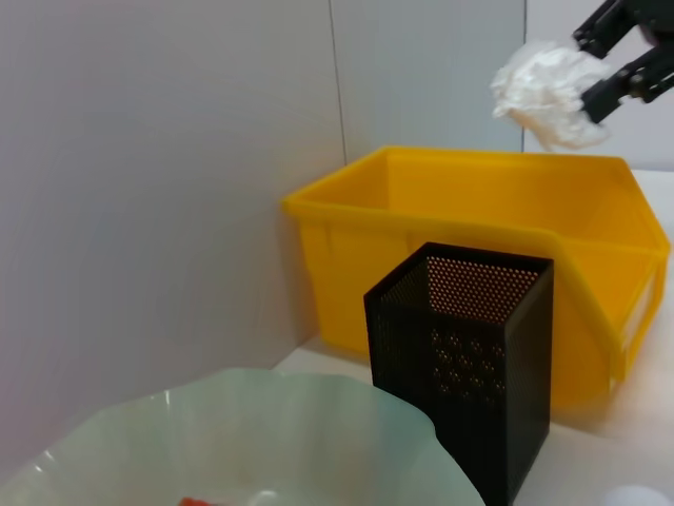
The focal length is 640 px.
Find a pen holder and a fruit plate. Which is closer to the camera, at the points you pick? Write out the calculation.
Pen holder: pixel (463, 390), depth ≈ 30.0 cm
Fruit plate: pixel (263, 421), depth ≈ 34.5 cm
Comparison: 30.0 < 34.5
Closer to the camera: pen holder
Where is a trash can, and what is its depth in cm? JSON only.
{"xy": [463, 210], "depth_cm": 49.7}
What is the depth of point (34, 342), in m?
0.307
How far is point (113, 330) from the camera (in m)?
0.343
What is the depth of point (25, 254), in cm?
29.8
